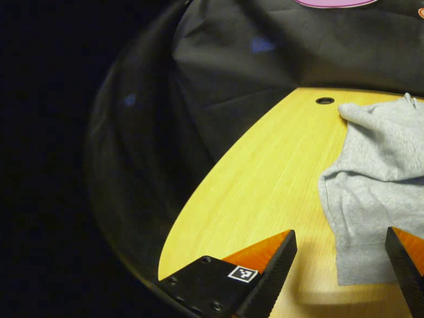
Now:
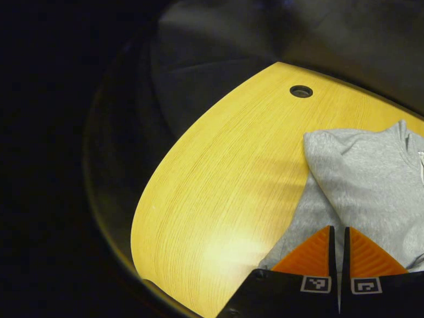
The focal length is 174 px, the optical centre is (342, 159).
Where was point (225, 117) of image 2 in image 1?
[276, 119]
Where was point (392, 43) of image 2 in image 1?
[373, 46]
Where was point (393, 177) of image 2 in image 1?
[412, 125]
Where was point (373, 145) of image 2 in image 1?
[389, 110]
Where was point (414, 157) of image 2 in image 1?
[423, 112]
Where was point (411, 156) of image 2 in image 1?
[420, 111]
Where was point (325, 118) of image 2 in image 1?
hidden
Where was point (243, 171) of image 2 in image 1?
[301, 139]
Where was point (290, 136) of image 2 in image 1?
[329, 119]
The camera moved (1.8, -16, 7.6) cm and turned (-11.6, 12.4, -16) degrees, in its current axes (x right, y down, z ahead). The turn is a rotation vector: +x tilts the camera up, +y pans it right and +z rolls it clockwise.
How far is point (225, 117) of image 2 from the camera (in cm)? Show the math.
Same point in image 1: (276, 119)
Lens distortion: too large to triangulate
Depth ~ 26.9 cm
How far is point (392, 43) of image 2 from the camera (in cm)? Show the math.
Same point in image 1: (373, 46)
Lens distortion: too large to triangulate
Depth ~ 28.2 cm
